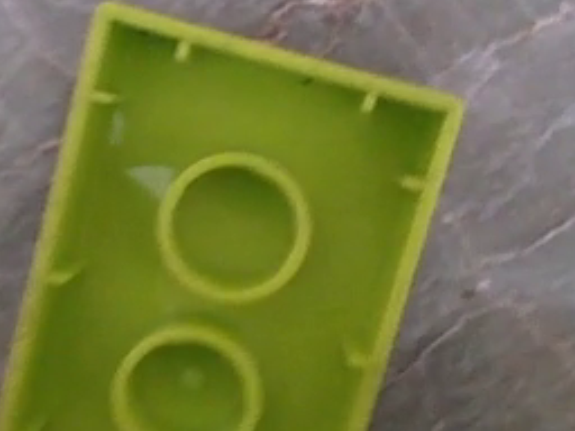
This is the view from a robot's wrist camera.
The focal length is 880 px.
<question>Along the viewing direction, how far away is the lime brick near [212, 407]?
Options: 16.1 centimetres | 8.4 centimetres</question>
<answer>8.4 centimetres</answer>
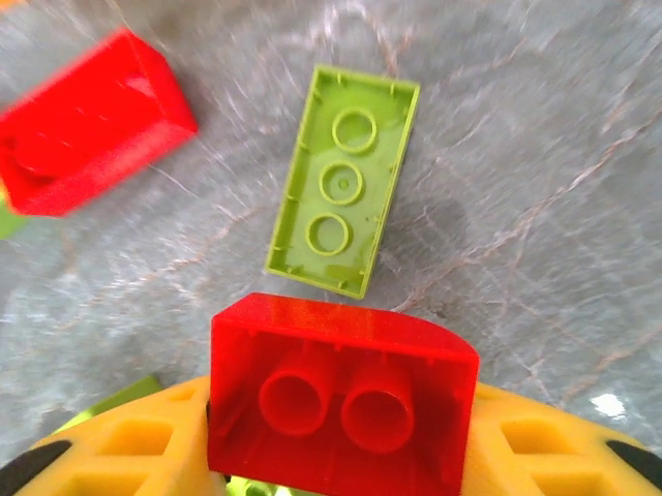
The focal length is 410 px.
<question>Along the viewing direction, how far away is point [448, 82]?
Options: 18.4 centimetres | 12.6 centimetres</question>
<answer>12.6 centimetres</answer>
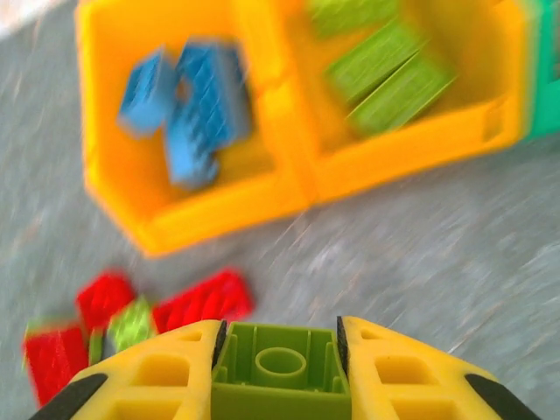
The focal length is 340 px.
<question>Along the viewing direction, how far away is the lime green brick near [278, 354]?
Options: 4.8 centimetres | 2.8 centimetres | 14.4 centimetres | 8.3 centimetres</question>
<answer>8.3 centimetres</answer>
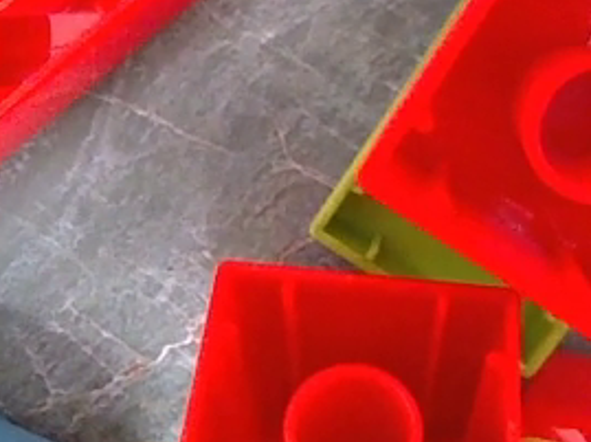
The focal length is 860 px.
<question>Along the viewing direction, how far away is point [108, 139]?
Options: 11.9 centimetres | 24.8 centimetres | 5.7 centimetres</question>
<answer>11.9 centimetres</answer>
